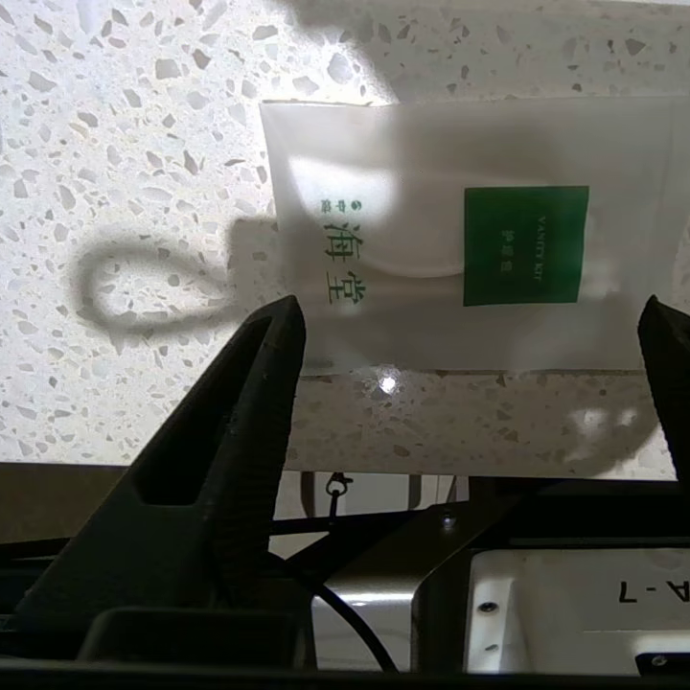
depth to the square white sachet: 6 inches
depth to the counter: 6 inches
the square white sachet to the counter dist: 4 inches
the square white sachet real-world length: 4 inches
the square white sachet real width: 3 inches
